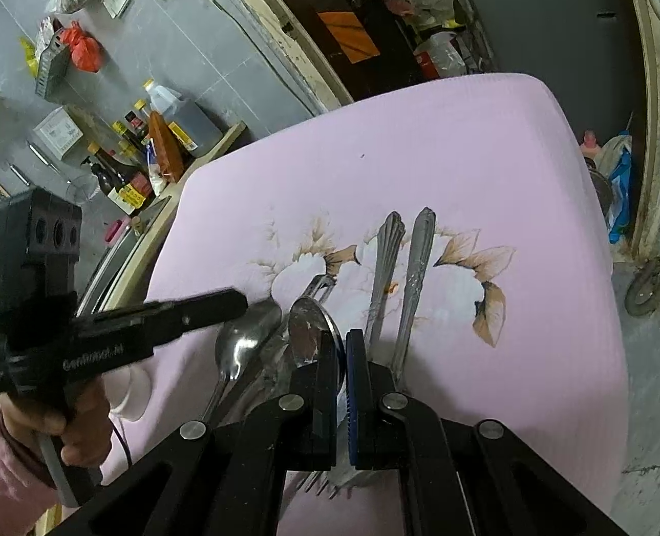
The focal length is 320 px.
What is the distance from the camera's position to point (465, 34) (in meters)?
1.052

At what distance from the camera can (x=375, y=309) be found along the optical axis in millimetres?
175

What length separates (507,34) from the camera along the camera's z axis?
1.853 feet

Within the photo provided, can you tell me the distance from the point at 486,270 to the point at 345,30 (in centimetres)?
133.3

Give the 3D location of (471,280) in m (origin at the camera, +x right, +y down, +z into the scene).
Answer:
(0.071, 0.007, 0.148)

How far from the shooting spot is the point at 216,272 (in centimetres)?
30.8

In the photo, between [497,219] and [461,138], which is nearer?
[497,219]

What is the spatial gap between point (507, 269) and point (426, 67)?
1.394 meters

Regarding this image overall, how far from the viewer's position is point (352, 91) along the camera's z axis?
24.92 inches

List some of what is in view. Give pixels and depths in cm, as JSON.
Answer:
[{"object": "pink flowered cloth", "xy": [434, 144], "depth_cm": 22.1}, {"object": "spoon", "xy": [306, 327], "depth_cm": 13.2}]

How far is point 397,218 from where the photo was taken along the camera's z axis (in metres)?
0.207

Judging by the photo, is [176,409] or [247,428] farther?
[176,409]

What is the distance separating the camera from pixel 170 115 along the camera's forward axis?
2.010 ft

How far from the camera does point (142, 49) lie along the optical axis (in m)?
0.542

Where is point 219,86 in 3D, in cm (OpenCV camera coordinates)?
(-26.1, -42.5, 61.9)

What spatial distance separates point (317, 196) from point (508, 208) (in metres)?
0.169

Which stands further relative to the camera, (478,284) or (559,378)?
(478,284)

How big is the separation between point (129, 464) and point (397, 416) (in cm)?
29.3
